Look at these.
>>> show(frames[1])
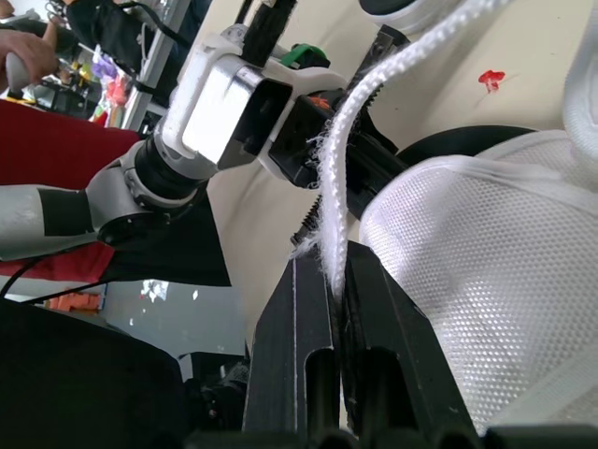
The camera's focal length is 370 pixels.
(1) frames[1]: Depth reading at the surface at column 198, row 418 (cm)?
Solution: 33.8 cm.
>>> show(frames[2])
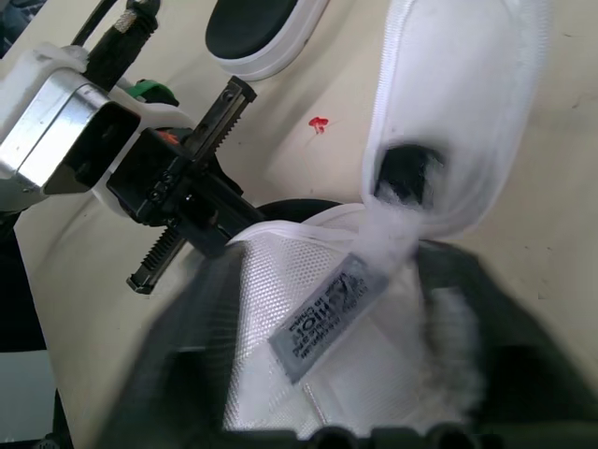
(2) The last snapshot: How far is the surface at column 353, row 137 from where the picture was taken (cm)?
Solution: 19.5 cm.
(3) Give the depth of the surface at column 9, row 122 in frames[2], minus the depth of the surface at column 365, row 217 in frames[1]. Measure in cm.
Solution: -3.6 cm.
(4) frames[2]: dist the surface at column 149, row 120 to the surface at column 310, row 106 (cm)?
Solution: 9.6 cm.
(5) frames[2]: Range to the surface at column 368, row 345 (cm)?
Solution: 10.0 cm.
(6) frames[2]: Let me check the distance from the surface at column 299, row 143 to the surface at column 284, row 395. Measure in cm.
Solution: 14.6 cm.
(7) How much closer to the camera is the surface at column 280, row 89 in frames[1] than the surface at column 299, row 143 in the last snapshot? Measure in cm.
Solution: 5.5 cm.
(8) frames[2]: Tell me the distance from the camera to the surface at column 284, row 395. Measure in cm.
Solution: 10.0 cm.
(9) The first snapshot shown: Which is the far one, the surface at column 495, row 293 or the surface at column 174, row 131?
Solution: The surface at column 174, row 131.
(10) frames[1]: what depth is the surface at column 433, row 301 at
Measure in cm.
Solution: 11.5 cm.
